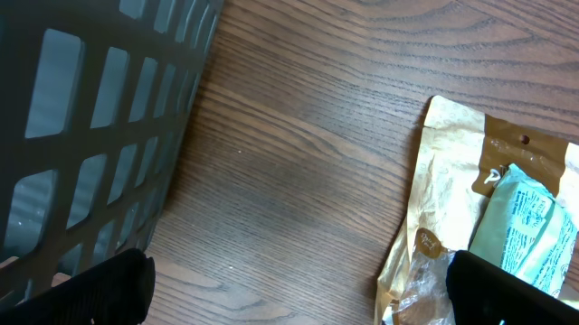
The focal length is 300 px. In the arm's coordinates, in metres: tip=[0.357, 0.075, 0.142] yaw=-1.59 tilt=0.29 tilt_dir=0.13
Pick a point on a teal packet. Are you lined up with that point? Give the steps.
Teal packet: pixel (526, 236)
Going straight down, the gripper lands at: (297, 174)
Offset right in the picture ≈ 0.153 m
Offset up in the picture ≈ -0.028 m
Picture right, in the arm's axes = (cos(yaw), sin(yaw)) = (cos(-1.59), sin(-1.59)) = (-0.019, -1.000)
Picture up, in the arm's axes = (-sin(yaw), cos(yaw)) = (1.000, -0.019)
Move = offset right · picture right + offset up · picture up = 0.153 · (-0.019, -1.000) + (-0.028) · (1.000, -0.019) = (-0.031, -0.152) m
Target = tip + move = (0.357, 0.075) + (-0.031, -0.152) = (0.326, -0.077) m
Distance to move = √((-0.031)² + (-0.152)²) = 0.155 m
Lined up (within 0.02 m)? 0.155 ≥ 0.02, so no
